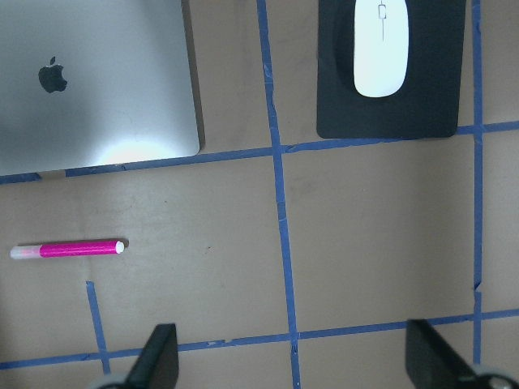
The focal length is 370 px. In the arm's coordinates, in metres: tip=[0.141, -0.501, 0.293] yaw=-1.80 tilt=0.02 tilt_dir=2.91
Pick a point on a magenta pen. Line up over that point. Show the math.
Magenta pen: at (103, 247)
Going straight down, the gripper lands at: (272, 214)
Gap right in the picture ≈ -0.201 m
Gap up in the picture ≈ -0.035 m
Picture right, in the arm's axes = (cos(yaw), sin(yaw)) = (cos(-1.80), sin(-1.80)) = (-0.227, -0.974)
Picture up, in the arm's axes = (-sin(yaw), cos(yaw)) = (0.974, -0.227)
Move = gap right × picture right + gap up × picture up = -0.201 × (-0.227, -0.974) + (-0.035) × (0.974, -0.227) = (0.012, 0.204) m
Goal = tip + move = (0.141, -0.501) + (0.012, 0.204) = (0.153, -0.297) m
Length of the move = √(0.012² + 0.204²) = 0.204 m
Lined up before the move (within 0.02 m)? 0.204 ≥ 0.02, so no
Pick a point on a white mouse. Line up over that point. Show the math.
White mouse: at (381, 50)
Going straight down, the gripper lands at: (272, 214)
Gap right in the picture ≈ 0.122 m
Gap up in the picture ≈ 0.183 m
Picture right, in the arm's axes = (cos(yaw), sin(yaw)) = (cos(-1.80), sin(-1.80)) = (-0.227, -0.974)
Picture up, in the arm's axes = (-sin(yaw), cos(yaw)) = (0.974, -0.227)
Move = gap right × picture right + gap up × picture up = 0.122 × (-0.227, -0.974) + 0.183 × (0.974, -0.227) = (0.151, -0.160) m
Goal = tip + move = (0.141, -0.501) + (0.151, -0.160) = (0.292, -0.661) m
Length of the move = √(0.151² + (-0.160)²) = 0.220 m
Lined up before the move (within 0.02 m)? 0.220 ≥ 0.02, so no
